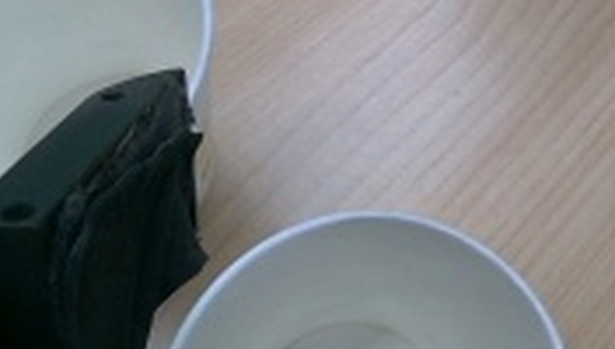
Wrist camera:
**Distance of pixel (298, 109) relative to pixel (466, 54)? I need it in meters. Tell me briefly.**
I get 0.057 m.

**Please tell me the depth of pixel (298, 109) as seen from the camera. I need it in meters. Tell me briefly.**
Close to 0.233 m.

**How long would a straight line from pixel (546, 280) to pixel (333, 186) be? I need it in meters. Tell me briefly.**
0.067 m

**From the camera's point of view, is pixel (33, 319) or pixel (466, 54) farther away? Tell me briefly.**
The farther one is pixel (466, 54).

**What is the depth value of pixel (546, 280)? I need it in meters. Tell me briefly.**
It's roughly 0.213 m from the lens.

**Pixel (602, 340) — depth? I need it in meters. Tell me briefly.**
It's 0.208 m away.

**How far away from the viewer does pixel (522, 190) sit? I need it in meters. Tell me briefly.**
It's 0.223 m away.

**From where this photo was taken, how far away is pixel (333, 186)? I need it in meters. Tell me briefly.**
Estimated at 0.224 m.

